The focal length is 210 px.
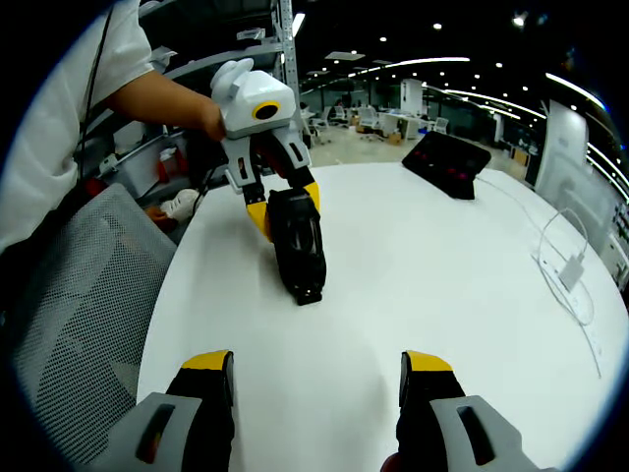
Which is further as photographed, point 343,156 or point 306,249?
point 343,156

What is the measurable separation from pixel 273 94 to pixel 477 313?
0.297 meters

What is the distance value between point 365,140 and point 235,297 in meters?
4.152

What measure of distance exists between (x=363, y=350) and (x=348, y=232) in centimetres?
16.2

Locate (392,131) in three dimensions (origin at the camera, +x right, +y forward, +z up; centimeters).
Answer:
(149.6, 346.9, 236.6)

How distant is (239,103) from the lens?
0.146m

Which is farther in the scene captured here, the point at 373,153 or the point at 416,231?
the point at 373,153

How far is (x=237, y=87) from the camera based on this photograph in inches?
5.56

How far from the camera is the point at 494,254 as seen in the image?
228mm

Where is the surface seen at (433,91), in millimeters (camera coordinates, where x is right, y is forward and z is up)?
(2899, 3441, 3940)

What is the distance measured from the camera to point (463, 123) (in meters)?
3.554

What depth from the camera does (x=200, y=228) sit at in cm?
32.1

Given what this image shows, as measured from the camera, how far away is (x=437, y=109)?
369.2 centimetres

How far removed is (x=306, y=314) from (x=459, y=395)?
151mm

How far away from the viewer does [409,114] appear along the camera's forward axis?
362.5 centimetres

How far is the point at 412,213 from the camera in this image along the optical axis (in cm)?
31.0

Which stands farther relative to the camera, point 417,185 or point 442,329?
point 417,185

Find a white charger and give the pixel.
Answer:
(570, 270)

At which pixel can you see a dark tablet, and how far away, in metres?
(447, 162), 0.389 metres
